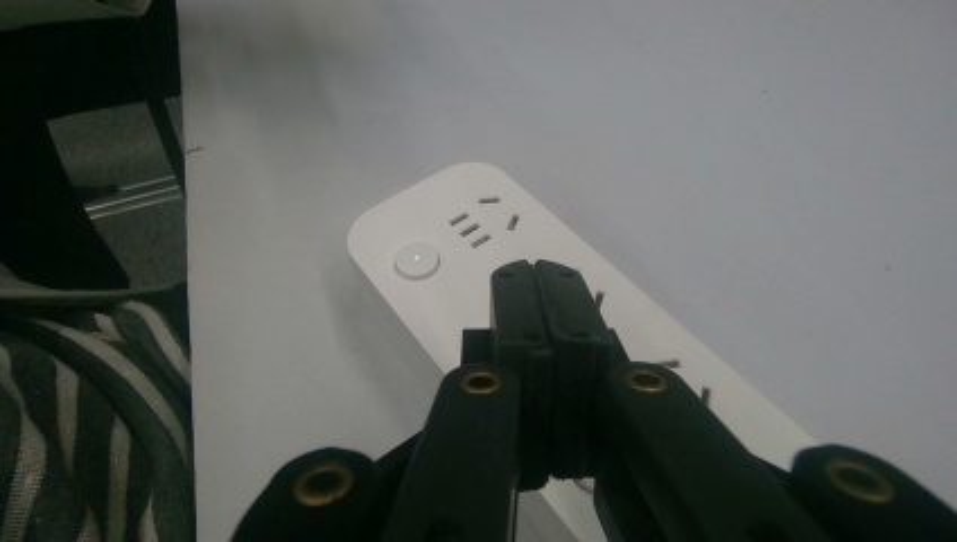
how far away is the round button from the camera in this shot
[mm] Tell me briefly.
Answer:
The distance from the camera to the round button is 169 mm.
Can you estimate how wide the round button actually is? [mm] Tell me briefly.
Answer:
For the round button, the width is 15 mm.
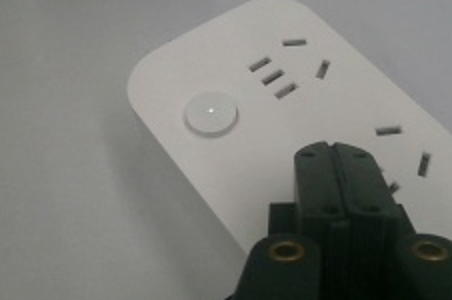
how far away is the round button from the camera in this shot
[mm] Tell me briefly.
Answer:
The distance from the camera to the round button is 126 mm.
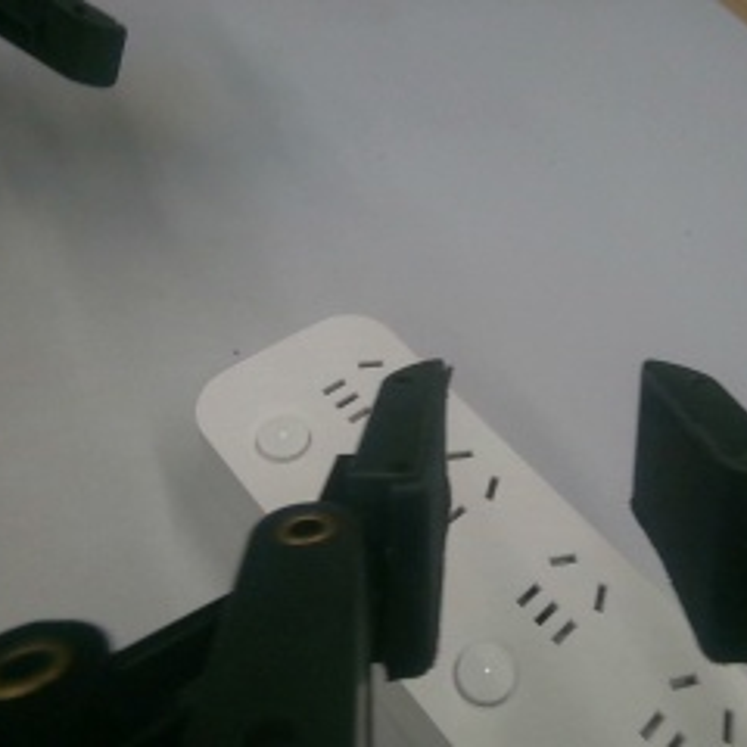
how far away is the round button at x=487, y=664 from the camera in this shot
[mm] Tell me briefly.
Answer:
The distance from the camera to the round button at x=487, y=664 is 165 mm.
